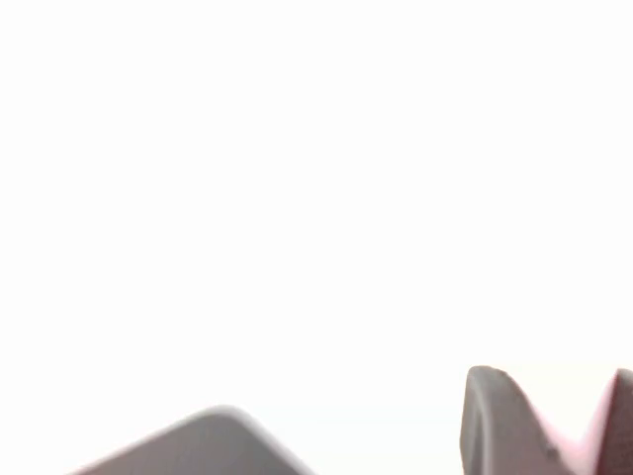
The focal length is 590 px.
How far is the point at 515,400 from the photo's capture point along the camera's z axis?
9.8 centimetres

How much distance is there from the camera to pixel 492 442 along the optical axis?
0.083 metres

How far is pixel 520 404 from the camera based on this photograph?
9.6cm

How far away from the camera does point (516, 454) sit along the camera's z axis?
80mm

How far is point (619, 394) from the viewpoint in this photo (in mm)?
111

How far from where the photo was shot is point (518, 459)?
0.259 feet

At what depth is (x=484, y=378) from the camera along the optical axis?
0.108 m

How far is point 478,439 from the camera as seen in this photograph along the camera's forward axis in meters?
0.086
